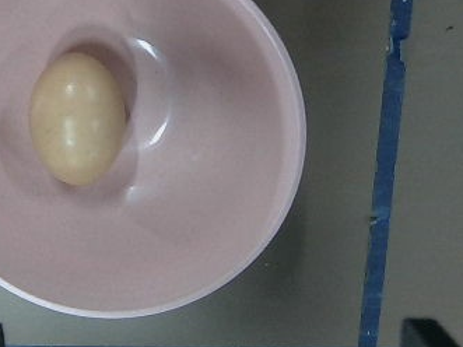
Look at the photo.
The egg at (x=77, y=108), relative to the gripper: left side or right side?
left
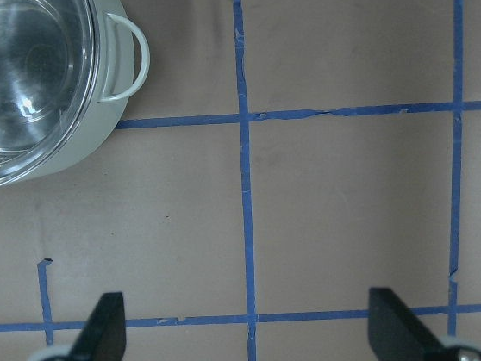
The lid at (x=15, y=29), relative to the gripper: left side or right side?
left
